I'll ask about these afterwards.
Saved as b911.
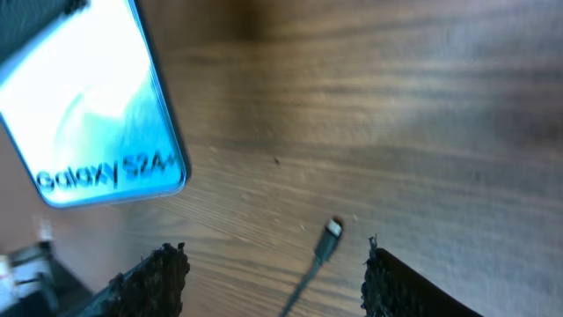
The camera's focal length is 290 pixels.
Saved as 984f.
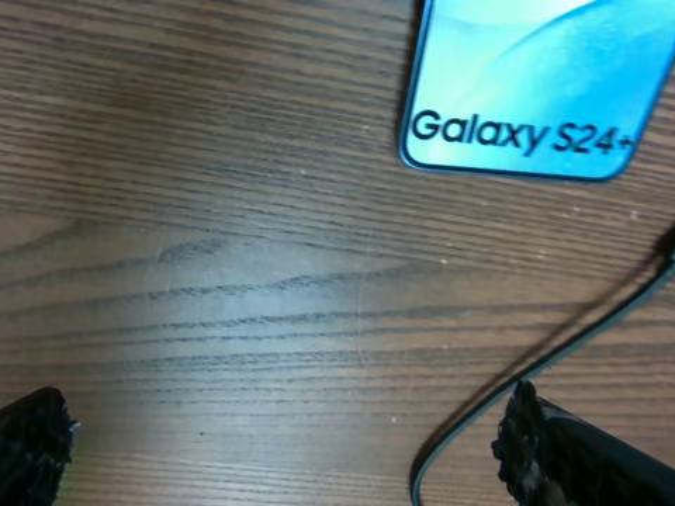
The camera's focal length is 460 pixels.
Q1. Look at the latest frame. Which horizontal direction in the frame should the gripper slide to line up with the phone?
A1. right

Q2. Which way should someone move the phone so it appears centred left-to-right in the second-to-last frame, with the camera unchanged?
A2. right

